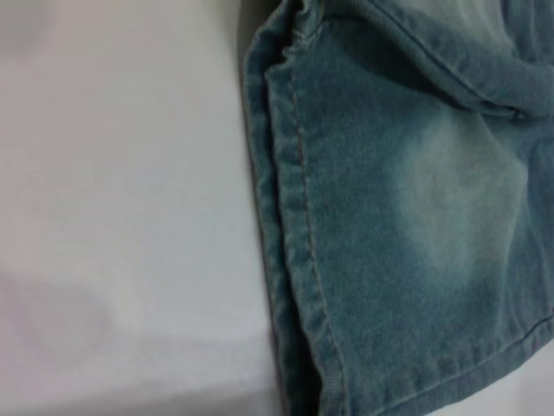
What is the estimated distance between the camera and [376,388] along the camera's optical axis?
0.700ft

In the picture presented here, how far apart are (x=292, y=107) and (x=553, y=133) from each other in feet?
0.859

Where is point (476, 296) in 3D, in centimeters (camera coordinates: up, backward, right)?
(-4.6, -28.4, 10.9)

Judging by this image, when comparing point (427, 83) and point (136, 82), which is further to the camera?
point (427, 83)

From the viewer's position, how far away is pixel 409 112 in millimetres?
253

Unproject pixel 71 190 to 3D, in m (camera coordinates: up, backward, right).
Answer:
(0.005, -0.141, -0.053)

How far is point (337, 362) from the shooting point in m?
0.196

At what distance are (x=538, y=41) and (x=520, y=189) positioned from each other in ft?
0.477

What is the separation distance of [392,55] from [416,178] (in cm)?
5.9

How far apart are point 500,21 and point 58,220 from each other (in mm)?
332

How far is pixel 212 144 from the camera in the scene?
0.176 m

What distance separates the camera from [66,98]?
0.142 meters

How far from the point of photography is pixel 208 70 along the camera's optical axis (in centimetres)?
17.7

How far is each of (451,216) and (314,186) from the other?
107 mm

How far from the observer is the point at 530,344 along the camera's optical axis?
1.086 feet

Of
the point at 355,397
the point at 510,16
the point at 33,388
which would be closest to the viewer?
the point at 33,388

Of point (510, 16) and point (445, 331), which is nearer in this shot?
point (445, 331)

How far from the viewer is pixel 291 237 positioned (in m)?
0.191

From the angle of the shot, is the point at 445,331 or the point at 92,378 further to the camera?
the point at 445,331

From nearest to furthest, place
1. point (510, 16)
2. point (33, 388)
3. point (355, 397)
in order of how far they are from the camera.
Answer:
point (33, 388) → point (355, 397) → point (510, 16)

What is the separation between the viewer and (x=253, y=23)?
192mm

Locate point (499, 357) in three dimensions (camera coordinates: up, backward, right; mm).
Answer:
(-82, -295, 126)

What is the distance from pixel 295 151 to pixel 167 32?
0.060m
